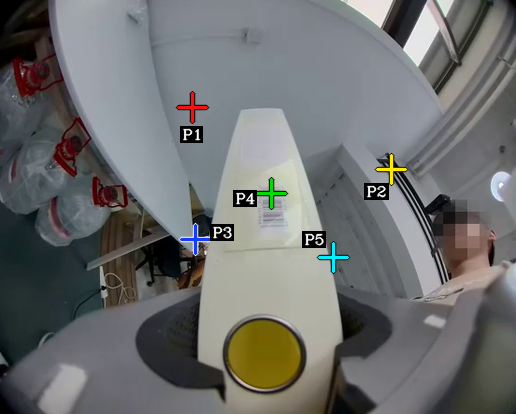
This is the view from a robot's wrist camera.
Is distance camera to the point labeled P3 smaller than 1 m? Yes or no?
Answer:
no
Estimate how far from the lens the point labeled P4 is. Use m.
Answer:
0.10 m
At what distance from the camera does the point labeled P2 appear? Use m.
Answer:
1.70 m
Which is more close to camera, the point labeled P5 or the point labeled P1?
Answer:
the point labeled P1
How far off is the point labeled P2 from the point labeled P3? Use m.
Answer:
3.24 m
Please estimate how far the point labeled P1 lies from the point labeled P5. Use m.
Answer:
2.69 m
